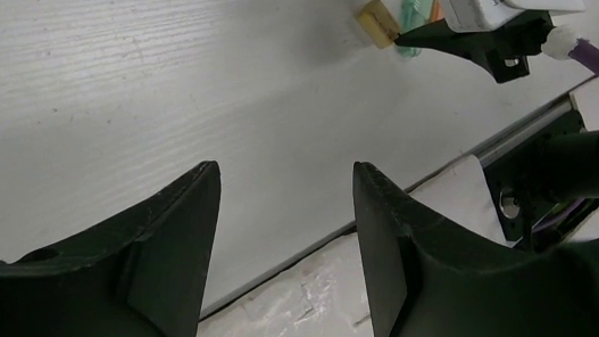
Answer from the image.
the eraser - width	0.9 inches.
